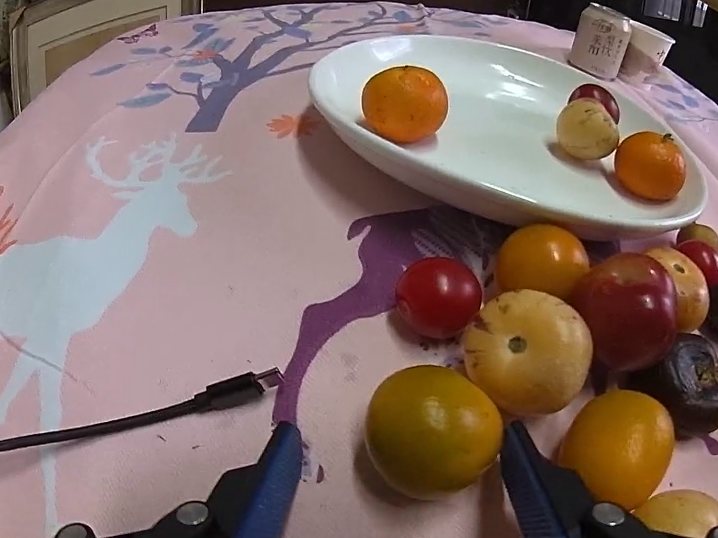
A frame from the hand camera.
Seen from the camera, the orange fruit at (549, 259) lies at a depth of 14.9 cm.
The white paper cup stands 9.6 cm high.
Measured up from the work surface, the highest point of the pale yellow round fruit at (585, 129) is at 5.2 cm.
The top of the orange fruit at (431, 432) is 3.2 cm above the work surface.
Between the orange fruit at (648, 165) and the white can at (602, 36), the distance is 31.5 cm.
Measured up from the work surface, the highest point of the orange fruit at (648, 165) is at 5.5 cm.
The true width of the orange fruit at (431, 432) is 3.4 cm.
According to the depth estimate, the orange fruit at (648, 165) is 20.3 cm from the camera.
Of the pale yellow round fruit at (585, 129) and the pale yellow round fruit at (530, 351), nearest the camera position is the pale yellow round fruit at (530, 351).
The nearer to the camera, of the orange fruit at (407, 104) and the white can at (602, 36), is the orange fruit.
